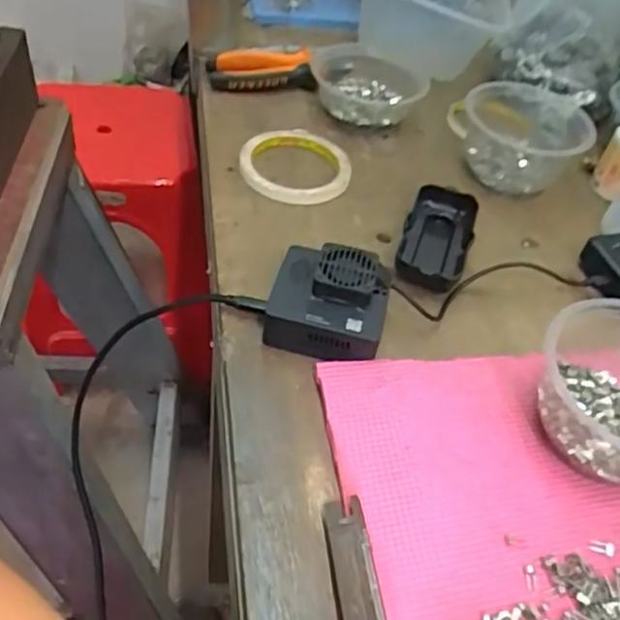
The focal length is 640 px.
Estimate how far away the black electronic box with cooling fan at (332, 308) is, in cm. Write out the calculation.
Edge pixels: (267, 302), (387, 301)
Physical size: about 8.3 cm
Size in pixels = sqrt((387 - 267)^2 + (302 - 301)^2) = 120 px
Distance from the camera = focal length * physical size / size in pixels = 640 * 8.3 / 120 = 44.3 cm
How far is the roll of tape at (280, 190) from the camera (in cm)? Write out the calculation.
Edge pixels: (239, 167), (351, 167)
Physical size: about 9.9 cm
Size in pixels = 351 - 239 = 112 px
Distance from the camera = focal length * physical size / size in pixels = 640 * 9.9 / 112 = 56.6 cm
